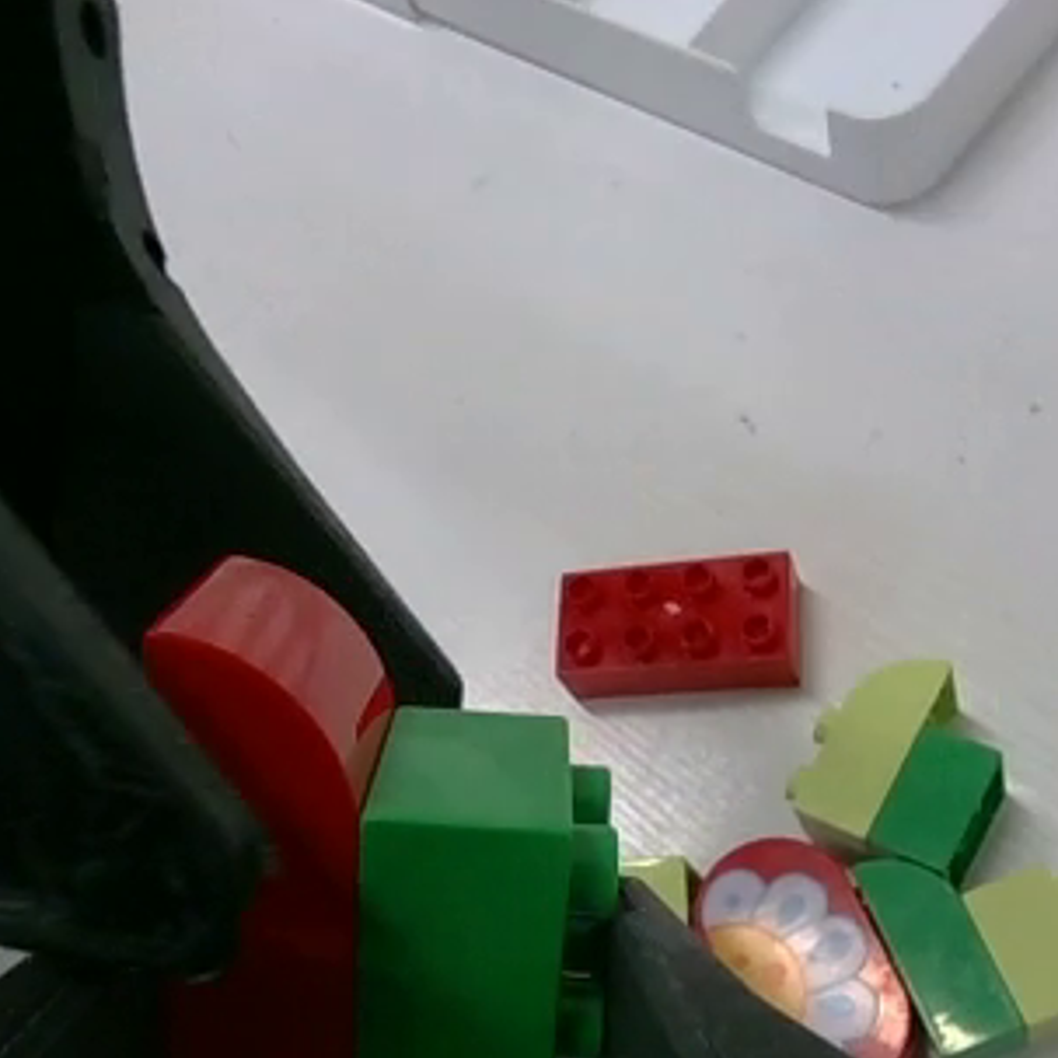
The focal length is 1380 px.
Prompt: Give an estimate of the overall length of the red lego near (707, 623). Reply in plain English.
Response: It measures roughly 63 millimeters.

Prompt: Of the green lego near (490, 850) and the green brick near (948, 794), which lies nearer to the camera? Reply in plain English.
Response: the green lego

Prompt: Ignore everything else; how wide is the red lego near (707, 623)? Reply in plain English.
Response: Just about 36 millimeters.

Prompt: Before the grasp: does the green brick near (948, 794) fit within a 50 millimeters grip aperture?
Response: Yes.

